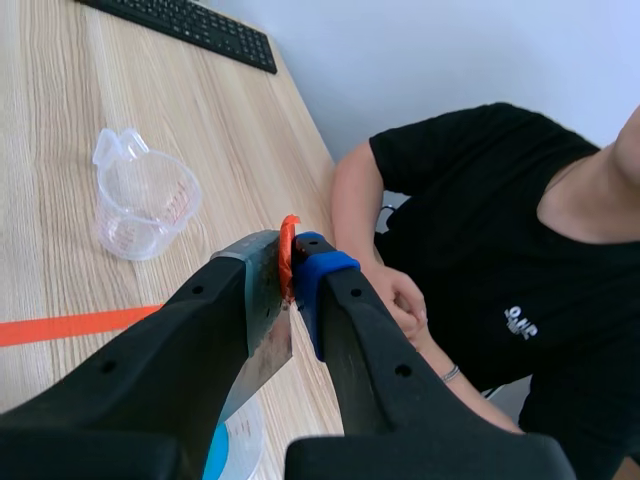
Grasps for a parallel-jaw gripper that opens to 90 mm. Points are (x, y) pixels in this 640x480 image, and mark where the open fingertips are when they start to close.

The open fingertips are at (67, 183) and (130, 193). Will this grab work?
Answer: Yes

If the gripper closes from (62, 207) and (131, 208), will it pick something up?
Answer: Yes

